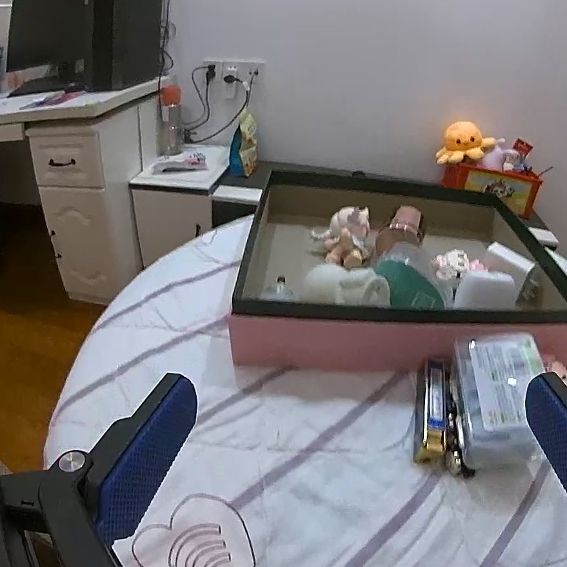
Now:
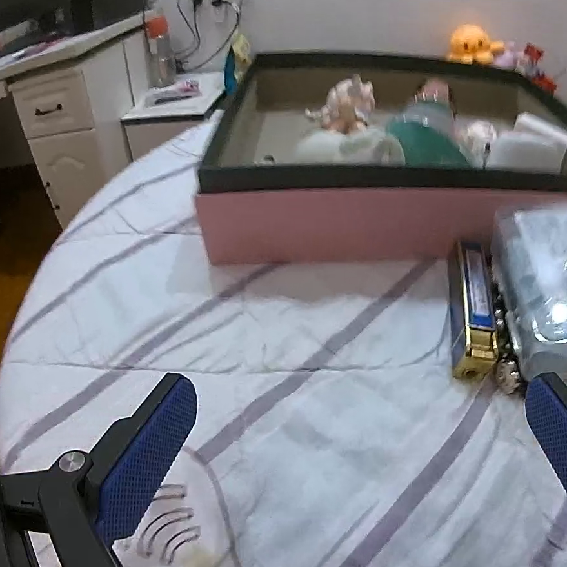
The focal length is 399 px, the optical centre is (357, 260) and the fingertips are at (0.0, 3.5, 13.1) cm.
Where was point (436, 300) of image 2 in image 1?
[405, 404]
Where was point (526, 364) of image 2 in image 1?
[466, 454]
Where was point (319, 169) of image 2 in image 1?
[325, 307]
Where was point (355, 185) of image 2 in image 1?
[350, 319]
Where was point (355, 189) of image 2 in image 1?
[350, 322]
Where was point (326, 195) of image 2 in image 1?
[328, 325]
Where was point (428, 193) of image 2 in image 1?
[405, 326]
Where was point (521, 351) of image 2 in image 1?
[464, 445]
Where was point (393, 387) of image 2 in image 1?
[369, 466]
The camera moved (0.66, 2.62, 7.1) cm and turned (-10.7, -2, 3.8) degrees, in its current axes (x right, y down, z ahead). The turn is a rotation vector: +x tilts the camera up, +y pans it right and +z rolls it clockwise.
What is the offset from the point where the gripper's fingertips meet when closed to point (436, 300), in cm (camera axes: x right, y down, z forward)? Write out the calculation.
Match in image 1: (405, 404)
Lens distortion: too large to triangulate
Estimated depth ~ 20.2 cm
Right of the camera = (x - centre x) * depth / focal length = (436 - 357) * 20.2 / 399 = 4.0 cm
Down from the camera = (y - centre y) * depth / focal length = (300 - 260) * 20.2 / 399 = 2.0 cm
Offset = (right, down, depth) - fingertips = (4.0, 2.0, 20.2) - (0.0, 3.5, 13.1) = (4.0, -1.5, 7.1) cm
If I closed now, would that point be between the fingertips? no
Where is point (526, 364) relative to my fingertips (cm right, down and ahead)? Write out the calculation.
Match in image 1: (466, 454)
Lens distortion: significant, but it mostly cancels in the depth
With the camera's turn undone = (466, 454) rotated by (10.7, 2, -3.8) degrees = (483, 363)
Shift in x = 483 - 526 = -43 px
Pixels from centre = 483 - 357 = 126 px
Depth = (focal length * move right - pixels from centre * move ahead) / shift = (399 * 0.66 - 126 * 7.1) / (-43) = (263.34 - 894.6) / (-43) = -631.26 / (-43) = 14.7 cm
Right of the camera ~ 6.8 cm
Down from the camera ~ 4.2 cm
Offset = (right, down, depth) - fingertips = (6.8, 4.2, 14.7) - (0.0, 3.5, 13.1) = (6.8, 0.7, 1.6) cm
If I closed now, would that point be between the fingertips? no
